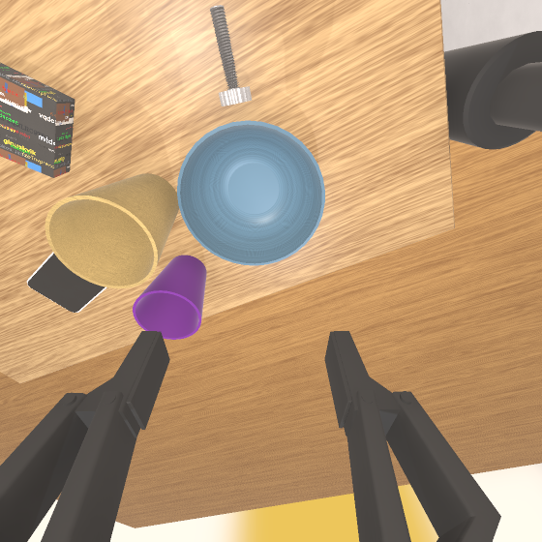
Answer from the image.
real distance the bolt at pixel (227, 60) to the cup at pixel (111, 233) ... 19.7 centimetres
nearer item, the bolt at pixel (227, 60) vs the cup at pixel (111, 233) ... the bolt
farther object (the spot at (27, 110) | the spot at (413, 207)) ... the spot at (413, 207)
the spot at (131, 199) observed depth ... 21.3 centimetres
the bowl at pixel (251, 193) camera range ... 30.2 centimetres
Euclidean distance the spot at (438, 257) to the bowl at pixel (251, 193) ... 151.9 centimetres
